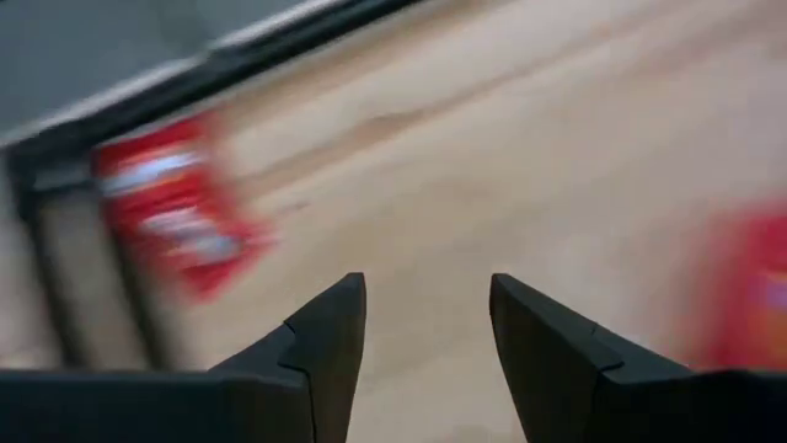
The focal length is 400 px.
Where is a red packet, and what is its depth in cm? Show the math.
Position in the image: (174, 214)
Edges: (125, 238), (220, 187)
Apparent size = sqrt((220 - 125)**2 + (238 - 187)**2) = 108 px
Real size ~ 7.6 cm
Distance = focal length * real size / apparent size = 400 * 7.6 / 108 = 28.1 cm
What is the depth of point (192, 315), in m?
0.288
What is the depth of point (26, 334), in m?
0.277
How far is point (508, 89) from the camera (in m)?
0.315
